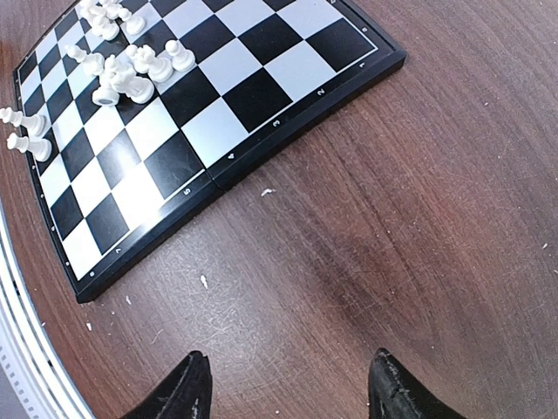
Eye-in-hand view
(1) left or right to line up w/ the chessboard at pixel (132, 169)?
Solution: Left.
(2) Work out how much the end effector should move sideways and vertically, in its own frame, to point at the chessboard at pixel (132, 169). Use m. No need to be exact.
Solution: 0.10 m left, then 0.04 m up.
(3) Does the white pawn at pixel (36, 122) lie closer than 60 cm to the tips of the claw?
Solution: Yes.
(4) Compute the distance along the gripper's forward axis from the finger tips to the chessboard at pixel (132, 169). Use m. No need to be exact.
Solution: ~0.11 m.
